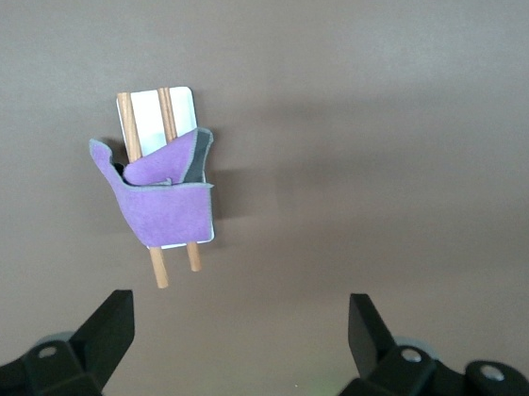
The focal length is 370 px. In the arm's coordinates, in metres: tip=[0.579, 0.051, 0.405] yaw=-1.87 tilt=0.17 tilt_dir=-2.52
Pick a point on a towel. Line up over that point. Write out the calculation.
Towel: at (163, 208)
Spot straight below the gripper: (223, 165)
Gap right in the image ~ -0.072 m
Gap up in the image ~ -0.024 m
Image right, in the arm's axes = (cos(yaw), sin(yaw)) = (cos(-1.87), sin(-1.87)) = (-0.295, -0.956)
Image up, in the arm's axes = (-sin(yaw), cos(yaw)) = (0.956, -0.295)
Move = gap right * image right + gap up * image up = -0.072 * (-0.295, -0.956) + (-0.024) * (0.956, -0.295) = (-0.002, 0.076) m
Goal = tip + move = (0.579, 0.051) + (-0.002, 0.076) = (0.577, 0.127) m
Length of the move = sqrt((-0.002)**2 + 0.076**2) = 0.076 m
Lined up before the move (within 0.02 m)? 0.076 >= 0.02, so no
